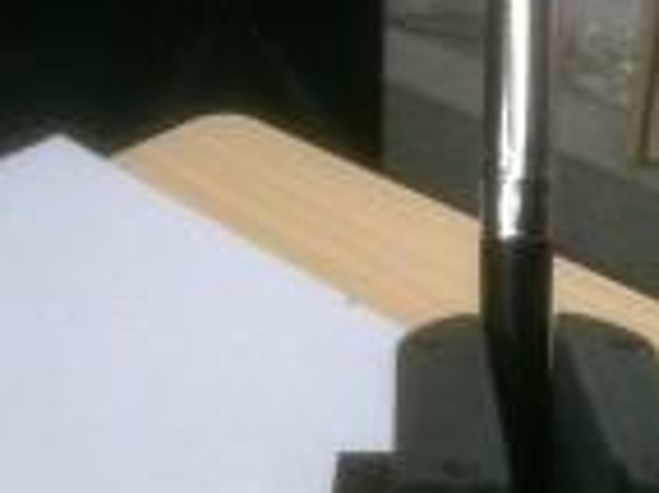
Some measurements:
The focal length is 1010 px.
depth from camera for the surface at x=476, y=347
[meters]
0.089 m or so.
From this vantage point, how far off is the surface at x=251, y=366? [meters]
0.355 m or so.
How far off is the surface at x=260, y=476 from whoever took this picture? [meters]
I'd say 0.312 m.
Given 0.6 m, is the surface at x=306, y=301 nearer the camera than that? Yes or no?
yes
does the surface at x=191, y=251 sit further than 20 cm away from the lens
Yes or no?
yes
